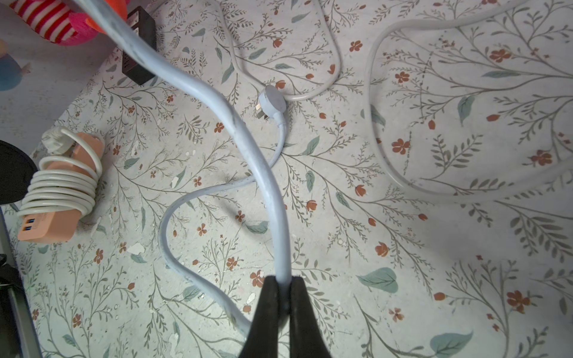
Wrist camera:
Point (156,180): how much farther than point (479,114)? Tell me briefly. The depth of point (156,180) exceeds that of point (479,114) by 0.105m.
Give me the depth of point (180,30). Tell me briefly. Point (180,30) is at a depth of 0.400m.
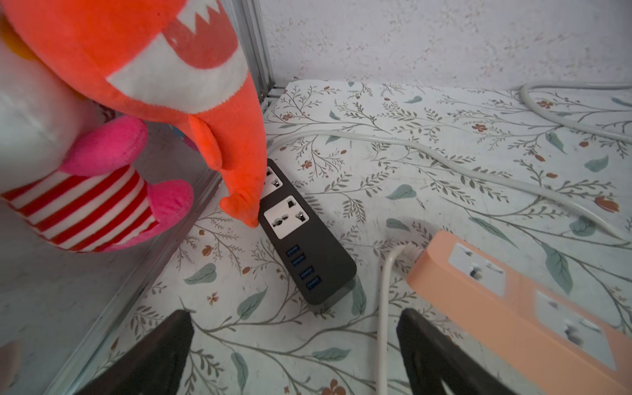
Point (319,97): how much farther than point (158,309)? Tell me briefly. The depth of point (319,97) exceeds that of point (158,309) by 0.151m.
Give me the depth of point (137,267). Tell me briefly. Point (137,267) is at a depth of 0.241m.
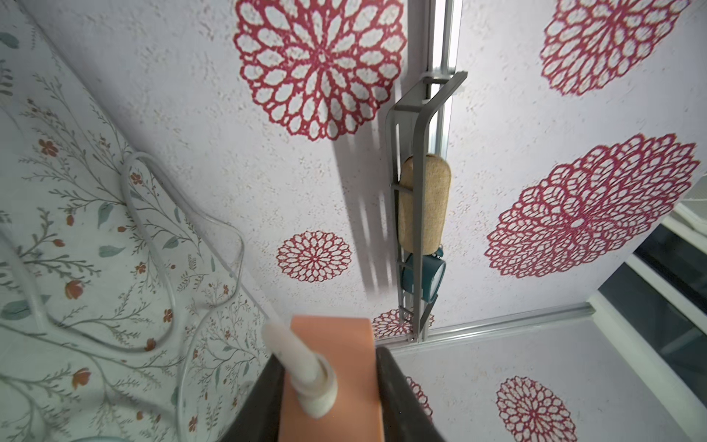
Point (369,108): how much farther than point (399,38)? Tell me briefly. The depth of point (369,108) exceeds that of point (399,38) by 0.053m.
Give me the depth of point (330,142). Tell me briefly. Point (330,142) is at a depth of 0.383m.
